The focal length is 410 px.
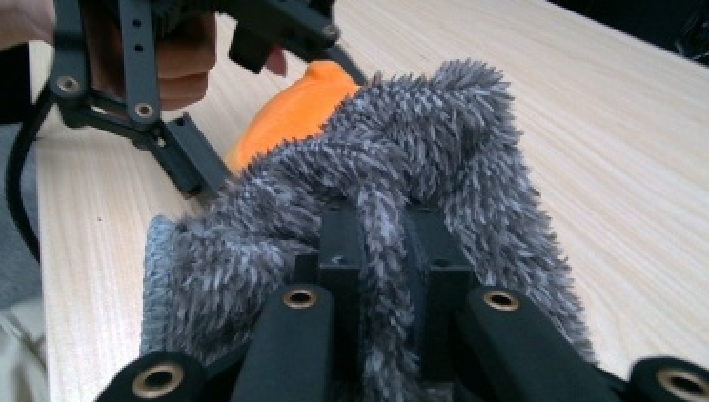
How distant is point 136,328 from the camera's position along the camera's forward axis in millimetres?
192

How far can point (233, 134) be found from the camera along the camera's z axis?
0.308 meters

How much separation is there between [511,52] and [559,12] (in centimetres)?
15.5

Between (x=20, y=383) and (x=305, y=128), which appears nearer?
(x=305, y=128)

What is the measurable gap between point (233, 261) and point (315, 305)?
28 mm

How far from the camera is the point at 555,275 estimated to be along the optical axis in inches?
3.87

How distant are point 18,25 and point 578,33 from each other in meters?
0.522

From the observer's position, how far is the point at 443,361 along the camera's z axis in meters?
0.078

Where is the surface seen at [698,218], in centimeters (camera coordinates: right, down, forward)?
(21.9, 1.1, 27.3)

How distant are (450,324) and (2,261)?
51.42 inches

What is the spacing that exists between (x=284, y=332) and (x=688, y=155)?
0.374 m

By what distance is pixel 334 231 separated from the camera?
8.4 centimetres

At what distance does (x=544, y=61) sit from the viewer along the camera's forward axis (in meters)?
0.425

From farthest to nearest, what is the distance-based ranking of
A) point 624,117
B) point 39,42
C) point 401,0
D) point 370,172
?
point 401,0, point 39,42, point 624,117, point 370,172

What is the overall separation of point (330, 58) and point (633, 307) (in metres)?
0.199

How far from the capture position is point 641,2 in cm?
134.9

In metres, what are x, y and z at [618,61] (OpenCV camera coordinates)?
(0.270, -0.143, 0.436)

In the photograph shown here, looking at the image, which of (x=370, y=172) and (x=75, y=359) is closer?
(x=370, y=172)

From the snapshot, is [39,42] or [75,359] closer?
[75,359]

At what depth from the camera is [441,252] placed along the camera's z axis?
0.078 metres

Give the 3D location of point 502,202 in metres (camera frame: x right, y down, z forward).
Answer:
(0.035, 0.000, 0.100)

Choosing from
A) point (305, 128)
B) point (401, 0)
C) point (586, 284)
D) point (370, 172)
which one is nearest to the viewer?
point (370, 172)

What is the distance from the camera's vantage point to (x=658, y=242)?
25.5 cm
